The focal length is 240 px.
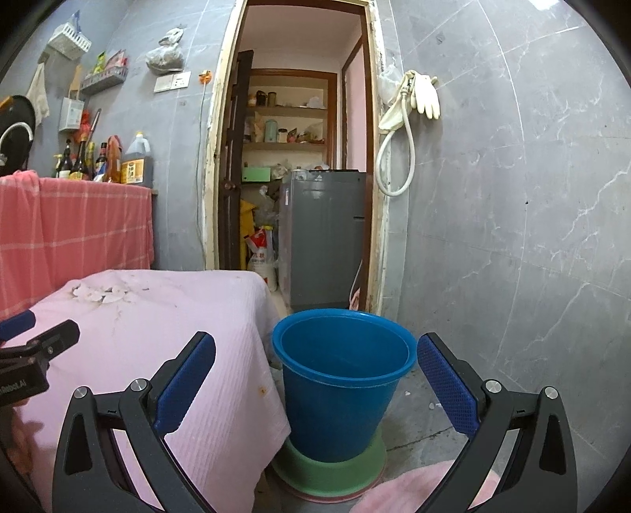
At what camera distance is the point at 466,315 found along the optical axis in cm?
63.2

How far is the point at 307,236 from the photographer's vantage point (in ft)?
4.362

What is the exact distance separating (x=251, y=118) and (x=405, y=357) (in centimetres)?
224.9

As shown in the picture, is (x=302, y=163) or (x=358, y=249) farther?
(x=302, y=163)

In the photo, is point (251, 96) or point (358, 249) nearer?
point (358, 249)

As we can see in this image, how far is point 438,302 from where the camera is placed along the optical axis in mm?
787

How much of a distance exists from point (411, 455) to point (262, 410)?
0.567m

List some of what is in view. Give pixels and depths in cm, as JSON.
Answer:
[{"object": "blue bucket", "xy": [343, 379], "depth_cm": 30.1}]

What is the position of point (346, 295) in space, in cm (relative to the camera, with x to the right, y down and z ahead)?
(19.8, 19.8, 145.9)

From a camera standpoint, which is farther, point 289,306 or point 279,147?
point 279,147

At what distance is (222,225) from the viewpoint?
1072 millimetres

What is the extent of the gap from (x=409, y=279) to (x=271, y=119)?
6.344ft

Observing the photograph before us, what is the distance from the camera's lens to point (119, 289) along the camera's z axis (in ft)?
1.126

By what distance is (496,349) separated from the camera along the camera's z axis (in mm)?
488

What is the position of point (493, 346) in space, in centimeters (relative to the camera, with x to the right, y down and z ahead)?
(49.4, 22.9, 50.2)

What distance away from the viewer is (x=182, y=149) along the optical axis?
0.792 meters

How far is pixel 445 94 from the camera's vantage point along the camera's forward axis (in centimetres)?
61.5

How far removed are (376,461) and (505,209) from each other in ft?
2.275
